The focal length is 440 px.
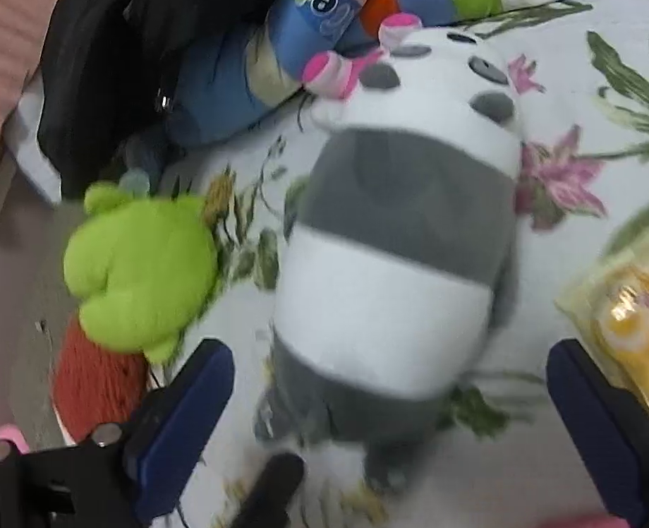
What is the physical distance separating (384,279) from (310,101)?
1.154 feet

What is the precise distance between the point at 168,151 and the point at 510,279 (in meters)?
0.620

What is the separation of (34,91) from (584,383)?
1.213 metres

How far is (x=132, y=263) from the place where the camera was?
0.428m

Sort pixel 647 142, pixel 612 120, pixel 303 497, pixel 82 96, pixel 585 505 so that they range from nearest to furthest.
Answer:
pixel 585 505
pixel 647 142
pixel 612 120
pixel 303 497
pixel 82 96

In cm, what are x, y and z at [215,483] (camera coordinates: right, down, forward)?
(-11.1, 21.1, 37.0)

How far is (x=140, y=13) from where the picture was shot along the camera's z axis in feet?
1.119

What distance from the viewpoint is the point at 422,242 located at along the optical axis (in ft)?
0.601

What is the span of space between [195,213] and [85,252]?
13.4cm

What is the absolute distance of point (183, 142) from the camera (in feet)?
2.012

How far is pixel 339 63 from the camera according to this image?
0.342 meters

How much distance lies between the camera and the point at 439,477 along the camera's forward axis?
238 millimetres

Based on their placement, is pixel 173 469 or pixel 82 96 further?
pixel 82 96

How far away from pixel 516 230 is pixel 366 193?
0.407ft

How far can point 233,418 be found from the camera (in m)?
0.382

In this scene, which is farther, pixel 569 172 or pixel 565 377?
pixel 569 172

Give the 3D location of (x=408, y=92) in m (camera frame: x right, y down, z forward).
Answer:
(0.038, -0.081, 0.190)

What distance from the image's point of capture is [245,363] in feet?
1.302

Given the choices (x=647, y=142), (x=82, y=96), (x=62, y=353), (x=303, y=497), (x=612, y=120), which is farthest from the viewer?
(x=62, y=353)

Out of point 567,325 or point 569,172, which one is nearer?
point 567,325

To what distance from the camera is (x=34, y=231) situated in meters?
0.945

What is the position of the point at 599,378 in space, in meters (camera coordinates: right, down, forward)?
(0.064, 0.029, 0.085)

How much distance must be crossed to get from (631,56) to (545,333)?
20.7 cm
